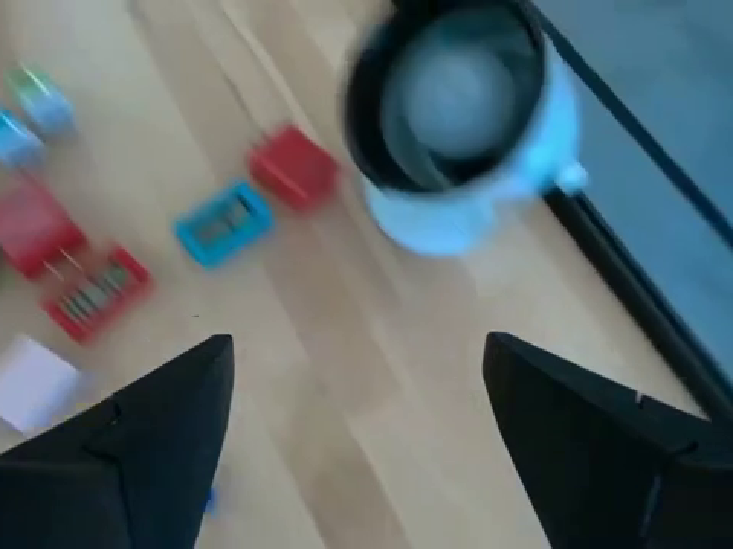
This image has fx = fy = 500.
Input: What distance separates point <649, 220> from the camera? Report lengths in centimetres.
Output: Roughly 157.9 cm.
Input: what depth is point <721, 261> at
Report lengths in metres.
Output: Roughly 1.581 m.
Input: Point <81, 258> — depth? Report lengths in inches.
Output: Roughly 12.8 in.
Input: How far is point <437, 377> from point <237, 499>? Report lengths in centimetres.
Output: Roughly 15.6 cm.
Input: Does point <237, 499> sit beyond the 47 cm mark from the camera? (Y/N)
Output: N.
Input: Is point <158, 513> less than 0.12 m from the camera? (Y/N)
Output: Y.
